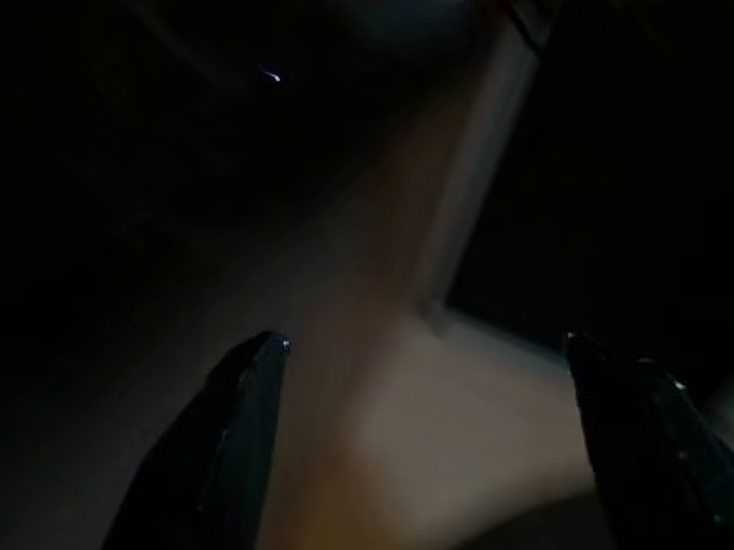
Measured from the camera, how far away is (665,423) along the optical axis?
0.074 meters

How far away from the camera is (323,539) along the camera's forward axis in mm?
827

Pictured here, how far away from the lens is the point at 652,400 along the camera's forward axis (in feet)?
0.254

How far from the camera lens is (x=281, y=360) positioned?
11.2 cm

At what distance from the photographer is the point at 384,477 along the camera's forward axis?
847mm

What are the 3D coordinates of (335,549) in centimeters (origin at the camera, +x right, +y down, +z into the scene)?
(-4.7, 41.5, 82.9)

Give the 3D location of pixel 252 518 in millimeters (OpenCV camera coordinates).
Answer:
(-18, 39, 87)

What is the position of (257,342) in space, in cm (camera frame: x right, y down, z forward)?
(-2.1, 1.3, 10.6)

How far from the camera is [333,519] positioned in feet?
2.738

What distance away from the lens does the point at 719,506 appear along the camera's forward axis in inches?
2.50

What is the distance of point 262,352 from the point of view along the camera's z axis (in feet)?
0.330

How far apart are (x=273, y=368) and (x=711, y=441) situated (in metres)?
0.072

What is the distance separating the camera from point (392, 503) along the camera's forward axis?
841mm
